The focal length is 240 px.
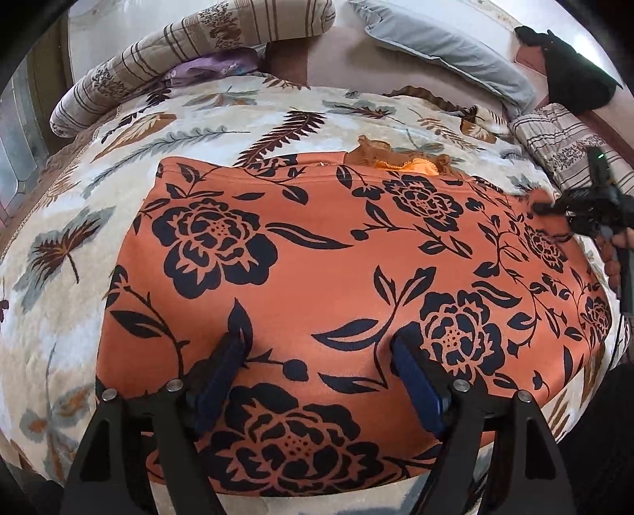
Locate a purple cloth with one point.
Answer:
(213, 65)

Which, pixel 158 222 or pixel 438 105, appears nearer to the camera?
pixel 158 222

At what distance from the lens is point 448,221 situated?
178 millimetres

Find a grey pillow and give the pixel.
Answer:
(447, 51)

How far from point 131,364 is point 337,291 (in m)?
0.111

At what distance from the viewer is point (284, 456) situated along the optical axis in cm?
7.7

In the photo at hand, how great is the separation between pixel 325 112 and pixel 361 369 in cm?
40.0

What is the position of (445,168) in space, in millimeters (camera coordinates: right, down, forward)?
(157, -126, 247)

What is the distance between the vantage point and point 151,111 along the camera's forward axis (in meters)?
0.331

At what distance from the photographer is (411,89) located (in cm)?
44.3

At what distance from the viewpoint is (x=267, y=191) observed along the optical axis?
0.176 meters

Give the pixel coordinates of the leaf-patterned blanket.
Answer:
[59,317]

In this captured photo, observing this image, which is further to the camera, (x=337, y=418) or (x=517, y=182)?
(x=517, y=182)

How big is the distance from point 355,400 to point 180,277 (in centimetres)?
10.5

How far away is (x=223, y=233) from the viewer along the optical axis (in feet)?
0.442

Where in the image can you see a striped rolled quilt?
(179, 51)

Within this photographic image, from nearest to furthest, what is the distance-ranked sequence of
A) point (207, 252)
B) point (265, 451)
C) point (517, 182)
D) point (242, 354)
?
1. point (265, 451)
2. point (242, 354)
3. point (207, 252)
4. point (517, 182)

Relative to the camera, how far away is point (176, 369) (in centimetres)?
9.0

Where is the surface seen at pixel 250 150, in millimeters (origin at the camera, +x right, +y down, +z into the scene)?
(-77, -142, 252)

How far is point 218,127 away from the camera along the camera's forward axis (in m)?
0.287

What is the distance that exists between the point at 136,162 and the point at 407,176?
0.323 m

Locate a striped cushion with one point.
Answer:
(563,138)
